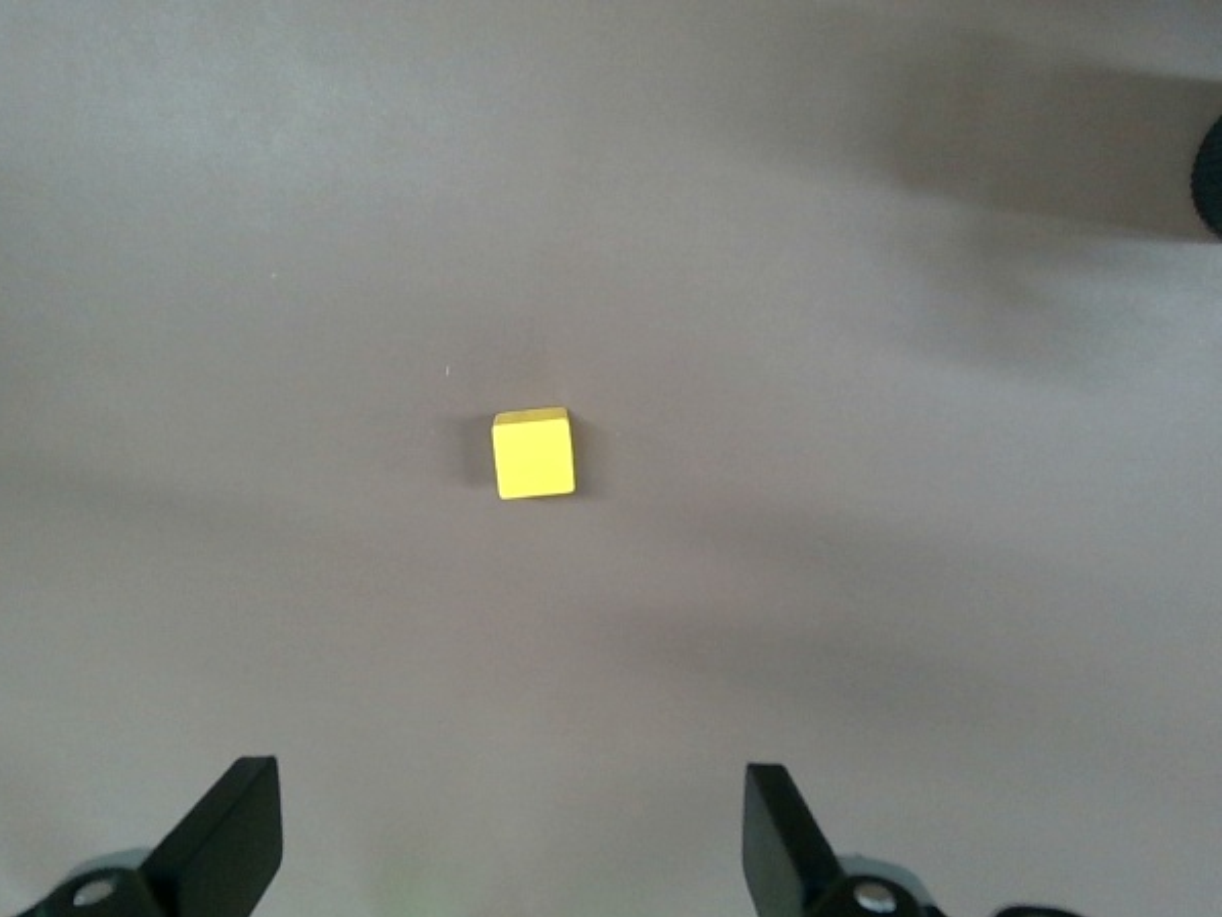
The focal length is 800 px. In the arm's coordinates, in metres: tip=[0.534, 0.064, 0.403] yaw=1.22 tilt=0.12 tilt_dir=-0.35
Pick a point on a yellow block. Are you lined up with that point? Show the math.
Yellow block: pixel (533, 439)
Where the gripper would land: (549, 457)
Offset right in the picture: about -0.010 m
Offset up in the picture: about 0.012 m
Picture right, in the arm's axes = (cos(yaw), sin(yaw)) = (cos(1.22), sin(1.22)) = (0.344, 0.939)
Picture up, in the arm's axes = (-sin(yaw), cos(yaw)) = (-0.939, 0.344)
Move = offset right * picture right + offset up * picture up = -0.010 * (0.344, 0.939) + 0.012 * (-0.939, 0.344) = (-0.015, -0.005) m
New position = tip + move = (0.534, 0.064) + (-0.015, -0.005) = (0.519, 0.059) m
Distance to move = sqrt((-0.015)^2 + (-0.005)^2) = 0.016 m
Lined up (within 0.02 m)? 0.016 < 0.02, so yes
